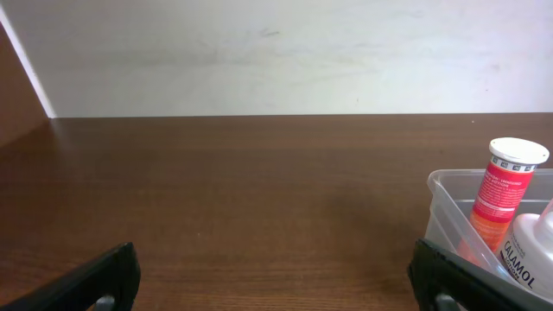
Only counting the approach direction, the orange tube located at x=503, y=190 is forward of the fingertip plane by 11.2 cm.
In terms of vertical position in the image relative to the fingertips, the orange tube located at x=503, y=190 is further up.
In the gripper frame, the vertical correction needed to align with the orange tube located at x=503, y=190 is 4.7 cm down.
